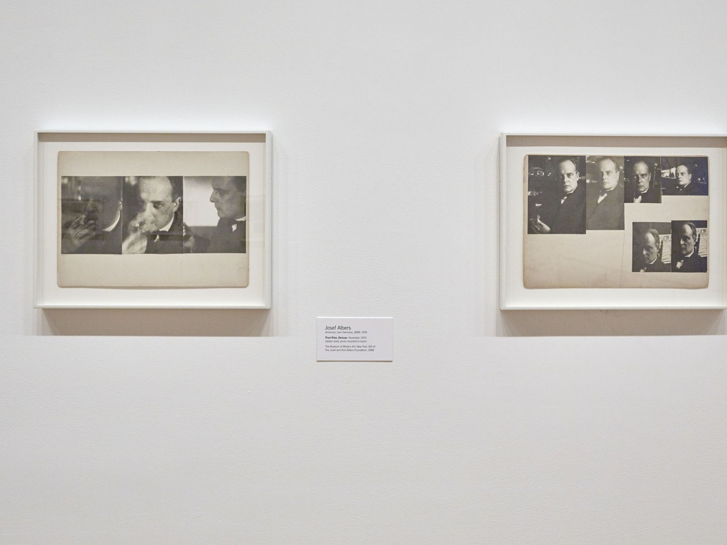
Longest side of the label reading josef albers located at [355, 339] — how long?
Roughly 17 centimetres.
With the gripper opened to 30 centimetres, will the black and white photograph located at [154, 219] fit between the fingers?
No
From this vantage point, how far off is the label reading josef albers located at [355, 339]?
148 centimetres from the camera.
